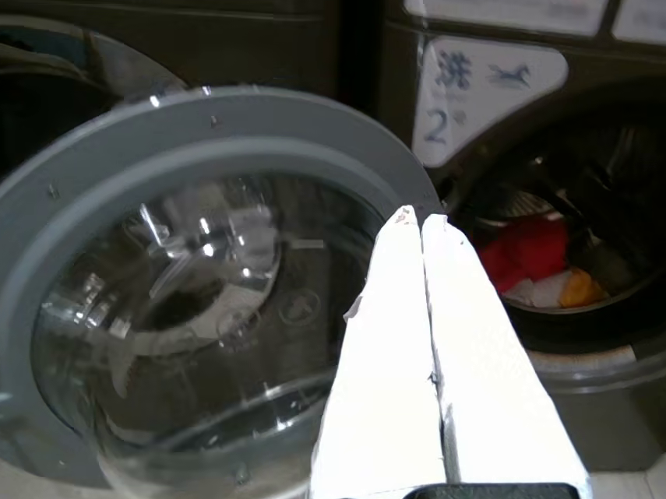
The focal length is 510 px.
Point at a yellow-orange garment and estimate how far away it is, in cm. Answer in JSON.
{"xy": [582, 293], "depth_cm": 95.8}
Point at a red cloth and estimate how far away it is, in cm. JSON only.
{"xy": [523, 254], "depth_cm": 90.5}
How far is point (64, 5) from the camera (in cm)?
48.3
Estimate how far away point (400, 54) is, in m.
0.518
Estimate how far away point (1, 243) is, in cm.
37.4
